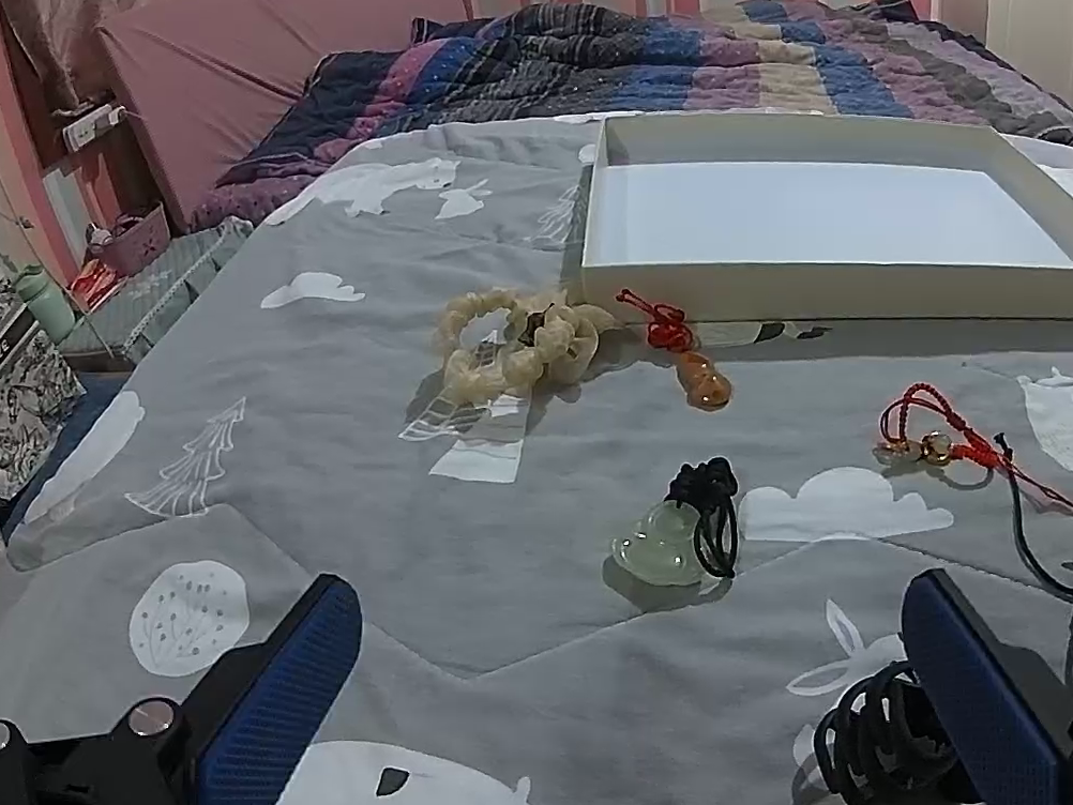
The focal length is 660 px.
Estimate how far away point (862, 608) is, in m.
0.203
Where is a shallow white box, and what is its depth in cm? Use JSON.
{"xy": [731, 217], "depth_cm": 41.2}
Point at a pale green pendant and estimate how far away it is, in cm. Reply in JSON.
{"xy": [654, 551], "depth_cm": 22.1}
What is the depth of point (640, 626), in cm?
20.5
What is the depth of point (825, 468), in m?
0.251
